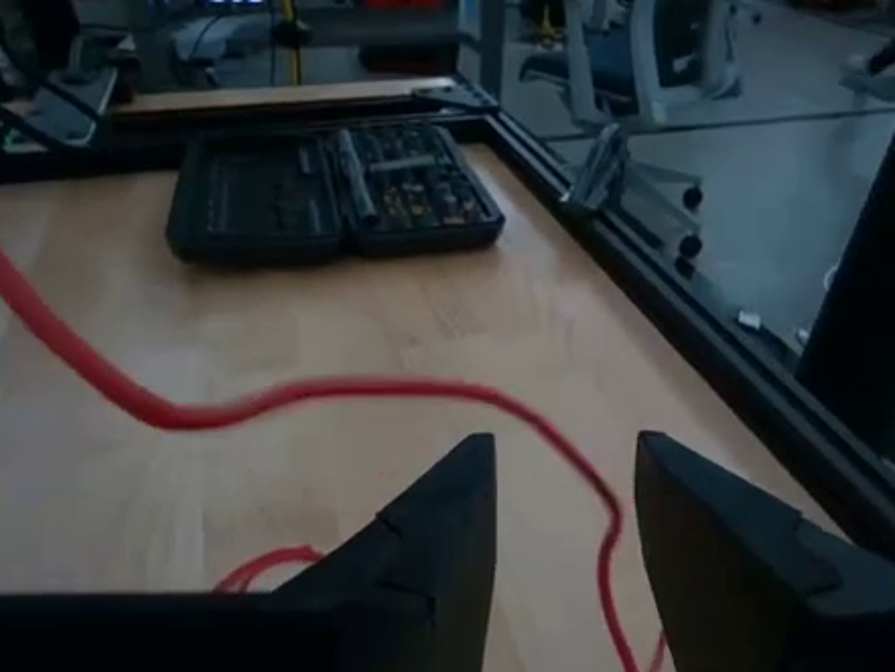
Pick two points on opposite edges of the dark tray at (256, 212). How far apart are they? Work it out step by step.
Real span ≈ 8.8 cm
Edges: (175, 199), (333, 199)
Span in pixels = 333 − 175 = 158 px
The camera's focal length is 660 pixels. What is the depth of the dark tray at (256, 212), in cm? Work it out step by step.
Depth = focal length × real span / span in pixels = 660 × 8.8 / 158 = 36.8 cm
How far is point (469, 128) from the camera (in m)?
0.520
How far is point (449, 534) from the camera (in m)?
0.070
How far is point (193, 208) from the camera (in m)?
0.372
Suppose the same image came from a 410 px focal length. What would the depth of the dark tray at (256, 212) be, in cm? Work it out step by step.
Depth = focal length × real span / span in pixels = 410 × 8.8 / 158 = 22.8 cm
